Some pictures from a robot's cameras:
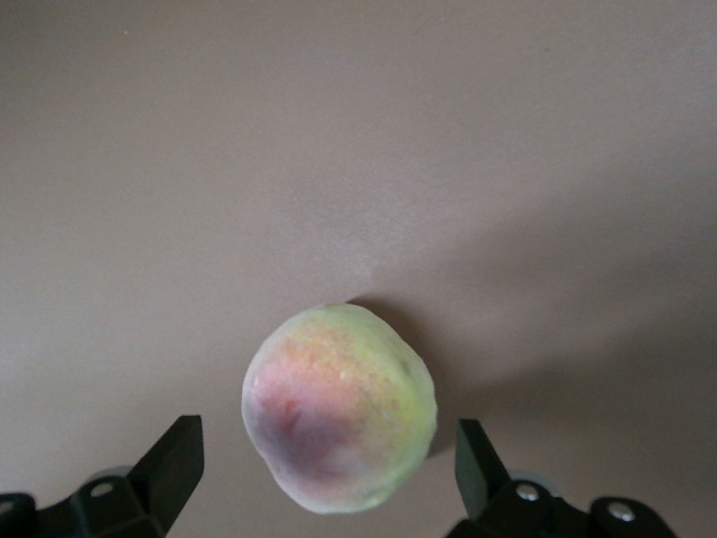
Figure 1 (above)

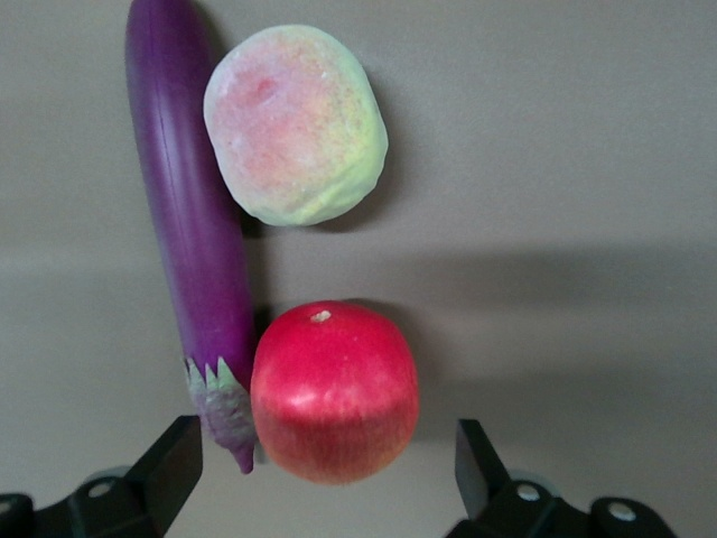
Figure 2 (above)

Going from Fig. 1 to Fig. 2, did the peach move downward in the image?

no

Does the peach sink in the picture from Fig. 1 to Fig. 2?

no

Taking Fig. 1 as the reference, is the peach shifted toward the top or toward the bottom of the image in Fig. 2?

toward the top

